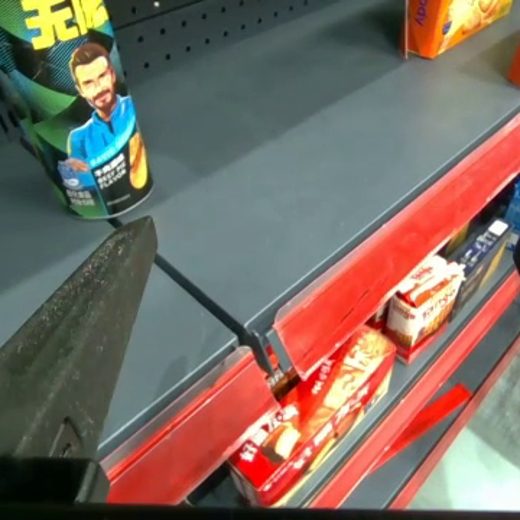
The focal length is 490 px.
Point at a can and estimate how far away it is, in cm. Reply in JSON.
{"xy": [48, 36], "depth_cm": 24.2}
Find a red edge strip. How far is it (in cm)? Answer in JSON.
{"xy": [321, 317], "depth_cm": 28.5}
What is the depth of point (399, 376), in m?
0.713
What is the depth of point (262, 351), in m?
0.265
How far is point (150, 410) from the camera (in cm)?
23.5
